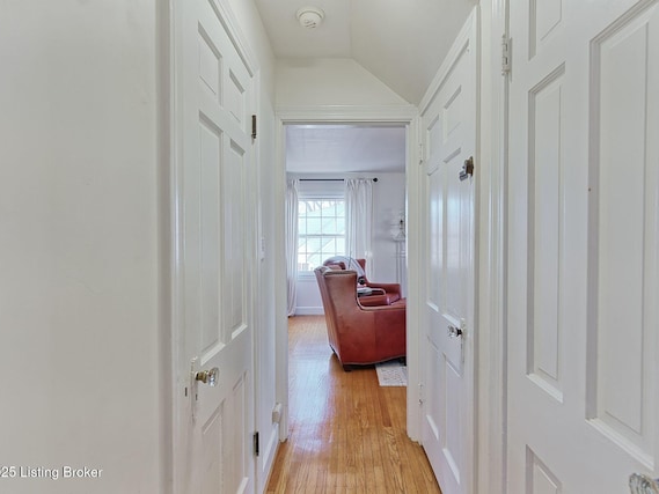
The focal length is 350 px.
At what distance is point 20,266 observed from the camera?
454 millimetres

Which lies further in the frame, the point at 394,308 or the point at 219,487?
the point at 394,308

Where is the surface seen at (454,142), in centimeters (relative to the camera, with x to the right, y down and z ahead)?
(54, -45, 149)

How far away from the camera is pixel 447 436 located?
1.63m

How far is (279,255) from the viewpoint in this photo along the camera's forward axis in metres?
2.23

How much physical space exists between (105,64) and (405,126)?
186 cm

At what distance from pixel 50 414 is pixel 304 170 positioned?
5452 millimetres

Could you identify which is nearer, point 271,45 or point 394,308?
point 271,45

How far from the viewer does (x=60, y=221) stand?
1.69 ft

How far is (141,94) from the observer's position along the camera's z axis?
0.72 meters

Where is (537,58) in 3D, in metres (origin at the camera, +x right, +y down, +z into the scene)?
(0.51, -0.46, 0.84)

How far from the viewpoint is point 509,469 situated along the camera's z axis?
0.98m

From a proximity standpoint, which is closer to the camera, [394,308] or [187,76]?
[187,76]

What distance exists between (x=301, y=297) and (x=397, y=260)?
70.3 inches

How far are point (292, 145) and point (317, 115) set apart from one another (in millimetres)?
2105

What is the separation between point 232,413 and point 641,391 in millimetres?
1185

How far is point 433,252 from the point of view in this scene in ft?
6.17

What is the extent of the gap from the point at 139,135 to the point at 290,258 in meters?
5.24

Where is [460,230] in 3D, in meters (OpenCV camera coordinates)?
(0.55, -0.07, 1.44)

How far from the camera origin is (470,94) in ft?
4.21

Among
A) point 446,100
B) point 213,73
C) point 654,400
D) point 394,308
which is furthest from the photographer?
point 394,308

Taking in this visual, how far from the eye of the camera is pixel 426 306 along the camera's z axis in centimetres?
201

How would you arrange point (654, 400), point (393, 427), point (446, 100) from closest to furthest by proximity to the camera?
point (654, 400) → point (446, 100) → point (393, 427)
